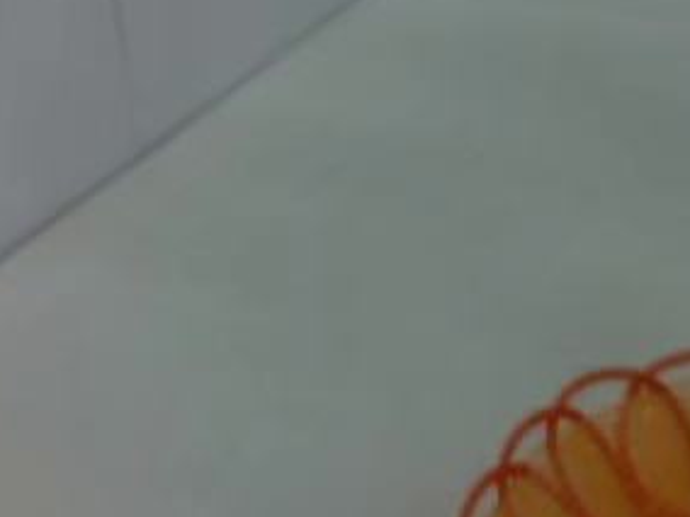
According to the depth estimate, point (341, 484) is 18.8 in from the camera.
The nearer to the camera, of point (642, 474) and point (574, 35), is point (642, 474).
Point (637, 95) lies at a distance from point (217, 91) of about 8.0 in.
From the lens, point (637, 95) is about 28.2 in away.
